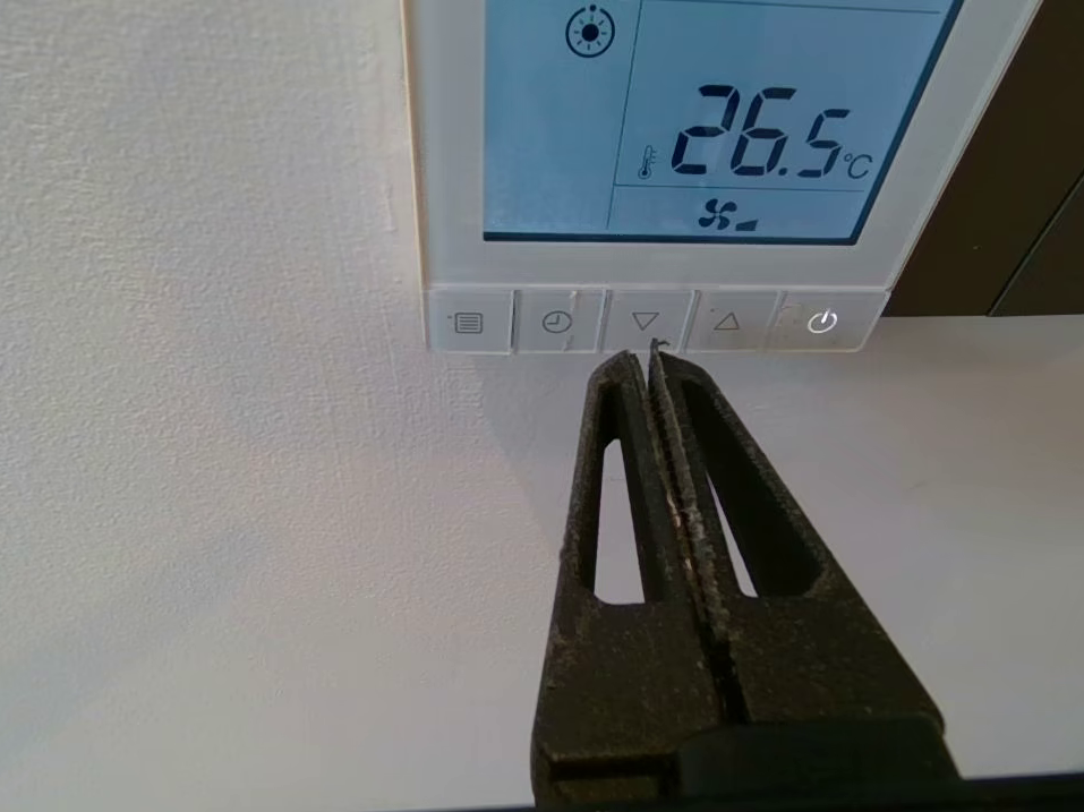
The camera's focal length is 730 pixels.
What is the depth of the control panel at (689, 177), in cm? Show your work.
Actual size ~ 8.2 cm
Endpoints: (417, 177), (949, 177)
Size in the image = 949 - 417 = 532 px
Depth = focal length * actual size / size in the image = 730 * 8.2 / 532 = 11.3 cm
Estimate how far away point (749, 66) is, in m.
0.10
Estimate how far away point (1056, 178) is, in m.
0.13
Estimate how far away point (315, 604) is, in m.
0.22
